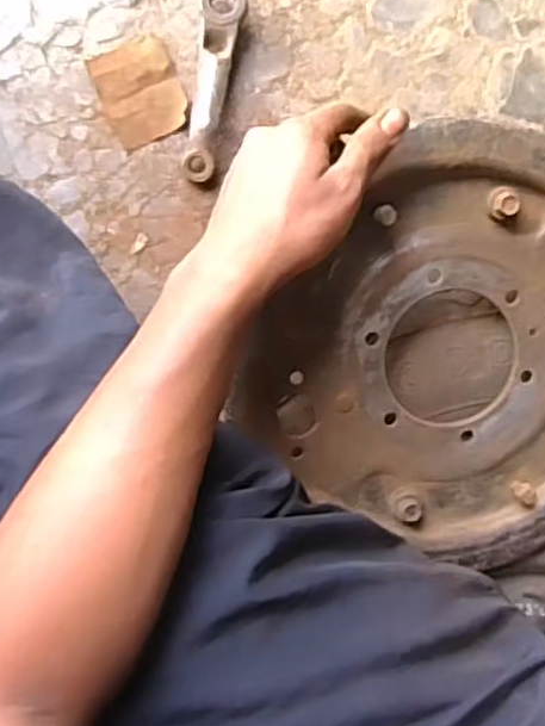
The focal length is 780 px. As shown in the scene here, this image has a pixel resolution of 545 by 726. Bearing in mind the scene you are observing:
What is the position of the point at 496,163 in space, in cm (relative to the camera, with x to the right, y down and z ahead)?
(14.0, -12.5, 48.6)

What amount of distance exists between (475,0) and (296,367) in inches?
19.44

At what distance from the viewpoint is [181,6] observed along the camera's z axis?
75.0 centimetres

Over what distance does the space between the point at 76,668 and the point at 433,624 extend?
199 millimetres

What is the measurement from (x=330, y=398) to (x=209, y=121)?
338 mm

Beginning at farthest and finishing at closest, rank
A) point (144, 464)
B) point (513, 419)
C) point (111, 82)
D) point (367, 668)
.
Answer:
point (111, 82), point (513, 419), point (367, 668), point (144, 464)

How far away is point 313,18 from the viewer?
2.511ft

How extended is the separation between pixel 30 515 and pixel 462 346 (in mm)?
307

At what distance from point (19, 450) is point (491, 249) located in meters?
0.314

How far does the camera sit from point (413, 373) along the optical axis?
0.538 m

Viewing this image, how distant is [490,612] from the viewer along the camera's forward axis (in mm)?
481

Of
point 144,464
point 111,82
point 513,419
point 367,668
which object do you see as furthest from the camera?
point 111,82

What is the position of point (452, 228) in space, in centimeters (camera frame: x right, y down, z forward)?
(11.5, -8.7, 49.8)

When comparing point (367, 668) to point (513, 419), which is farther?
point (513, 419)

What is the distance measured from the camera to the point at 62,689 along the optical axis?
0.343 metres

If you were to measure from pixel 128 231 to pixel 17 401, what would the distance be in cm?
34.0

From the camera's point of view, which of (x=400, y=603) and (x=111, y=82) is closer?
(x=400, y=603)

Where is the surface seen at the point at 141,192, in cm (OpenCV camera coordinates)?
(-12.5, -16.4, 74.0)

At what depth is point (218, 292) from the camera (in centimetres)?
39.8

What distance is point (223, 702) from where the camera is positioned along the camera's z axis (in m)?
0.398

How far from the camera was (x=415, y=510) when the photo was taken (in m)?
0.520

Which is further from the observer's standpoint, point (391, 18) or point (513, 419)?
point (391, 18)

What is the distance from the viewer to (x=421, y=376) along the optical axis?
0.539 m
